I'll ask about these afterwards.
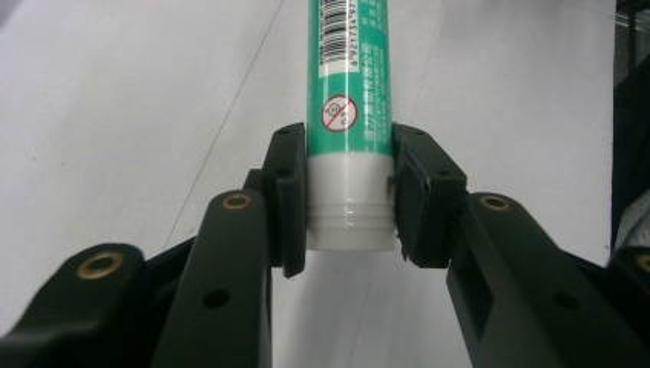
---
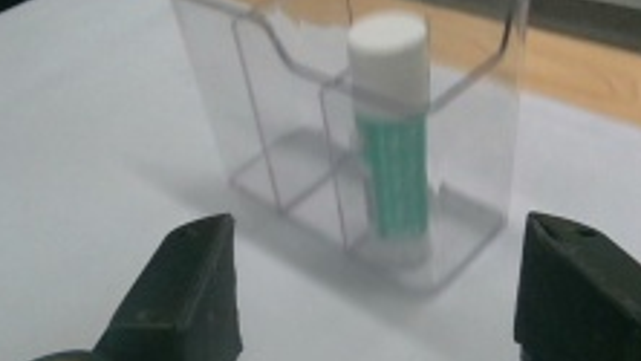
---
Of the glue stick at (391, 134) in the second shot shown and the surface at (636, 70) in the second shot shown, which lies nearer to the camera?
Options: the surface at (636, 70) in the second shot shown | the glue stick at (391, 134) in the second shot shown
the glue stick at (391, 134) in the second shot shown

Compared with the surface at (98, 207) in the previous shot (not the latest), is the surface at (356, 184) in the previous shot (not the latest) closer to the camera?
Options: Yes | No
Yes

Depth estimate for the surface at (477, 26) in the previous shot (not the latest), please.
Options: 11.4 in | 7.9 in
7.9 in

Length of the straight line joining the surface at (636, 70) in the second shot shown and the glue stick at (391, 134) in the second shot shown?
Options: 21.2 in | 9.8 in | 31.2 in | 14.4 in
9.8 in

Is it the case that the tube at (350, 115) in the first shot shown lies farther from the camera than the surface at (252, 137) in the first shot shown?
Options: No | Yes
No

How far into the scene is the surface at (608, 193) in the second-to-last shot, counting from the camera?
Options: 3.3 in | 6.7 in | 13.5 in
6.7 in

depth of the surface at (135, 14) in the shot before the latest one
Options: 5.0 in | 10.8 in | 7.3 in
7.3 in

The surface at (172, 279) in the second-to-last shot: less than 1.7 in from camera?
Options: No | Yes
No

